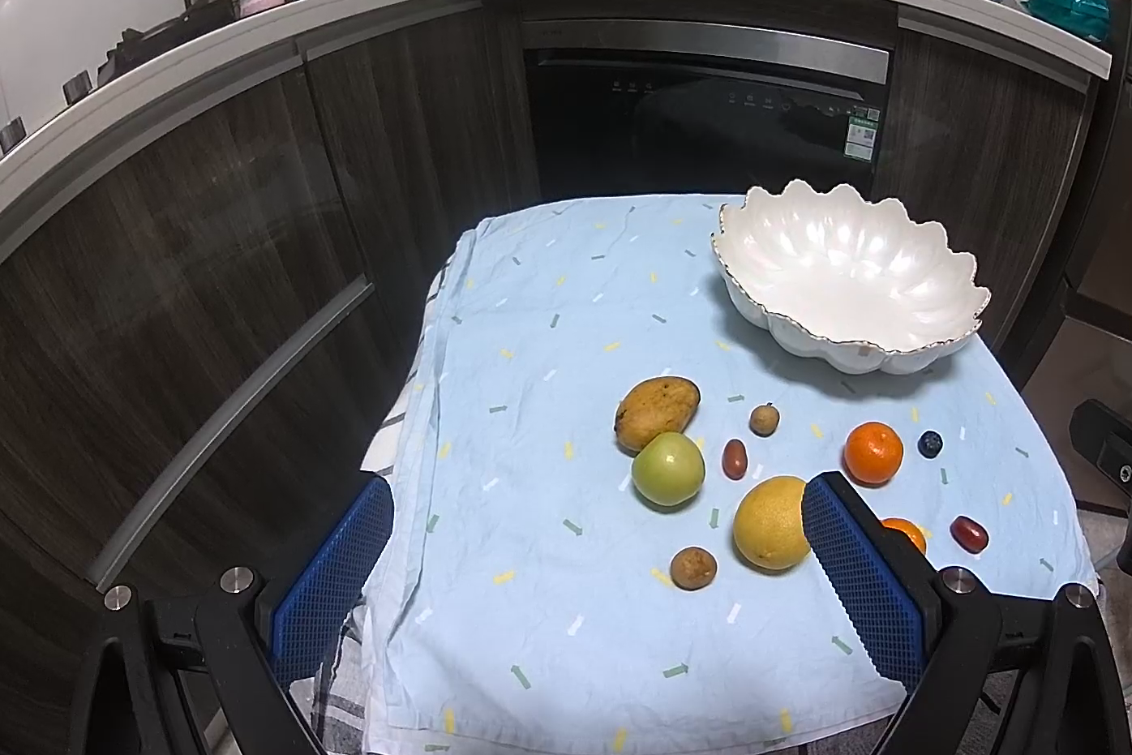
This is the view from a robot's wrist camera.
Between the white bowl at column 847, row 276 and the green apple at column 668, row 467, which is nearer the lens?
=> The green apple, it seems.
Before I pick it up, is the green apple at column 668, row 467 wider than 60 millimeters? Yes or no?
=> no
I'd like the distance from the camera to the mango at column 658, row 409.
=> It's about 34.6 centimeters away.
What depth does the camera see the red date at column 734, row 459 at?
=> That's 33.4 centimeters.
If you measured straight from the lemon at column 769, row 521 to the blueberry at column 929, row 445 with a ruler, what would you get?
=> Roughly 17.4 centimeters.
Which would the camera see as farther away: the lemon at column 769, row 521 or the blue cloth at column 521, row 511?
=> the blue cloth
